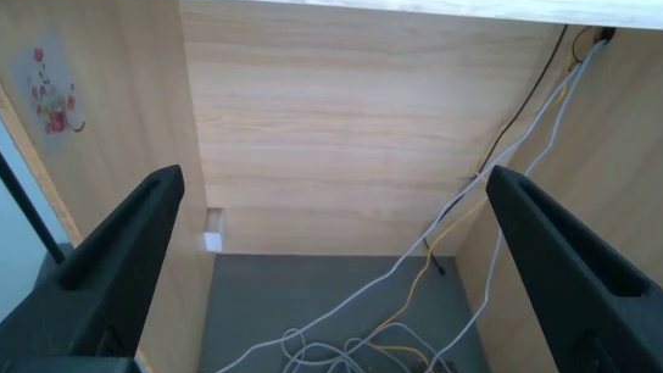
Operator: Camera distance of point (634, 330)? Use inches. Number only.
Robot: 3.1
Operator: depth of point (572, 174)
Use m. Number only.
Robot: 0.807
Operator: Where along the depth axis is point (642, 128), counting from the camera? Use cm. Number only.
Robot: 67.5
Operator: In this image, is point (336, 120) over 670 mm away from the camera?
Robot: yes
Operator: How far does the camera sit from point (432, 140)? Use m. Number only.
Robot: 0.926
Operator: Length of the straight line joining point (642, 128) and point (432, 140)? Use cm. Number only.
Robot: 36.3
